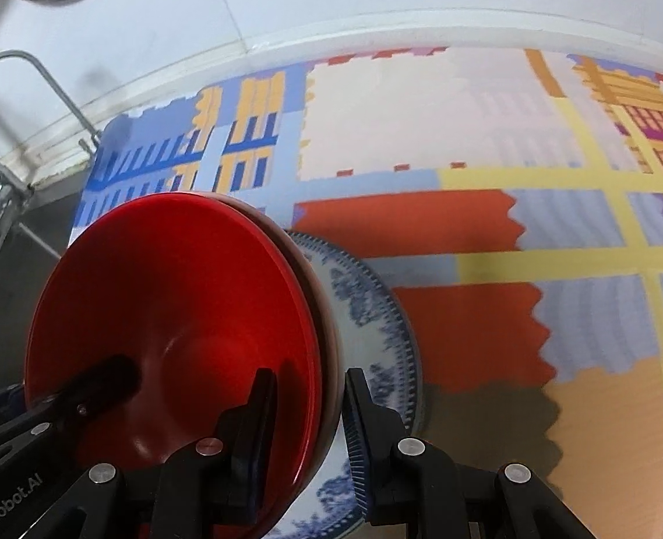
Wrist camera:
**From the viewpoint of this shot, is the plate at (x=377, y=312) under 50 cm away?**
Yes

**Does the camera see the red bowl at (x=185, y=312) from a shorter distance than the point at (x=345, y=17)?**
Yes

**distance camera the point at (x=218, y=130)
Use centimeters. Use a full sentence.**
In camera coordinates, the point at (x=218, y=130) has a depth of 38.2 cm.

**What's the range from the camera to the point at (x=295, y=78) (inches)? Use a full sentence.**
From the lens, the point at (x=295, y=78) is about 15.4 in away.

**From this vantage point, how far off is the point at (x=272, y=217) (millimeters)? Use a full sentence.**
Measured from the camera, the point at (x=272, y=217) is 297 mm away.

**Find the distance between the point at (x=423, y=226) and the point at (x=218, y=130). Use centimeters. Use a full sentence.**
The point at (x=423, y=226) and the point at (x=218, y=130) are 26.7 cm apart.

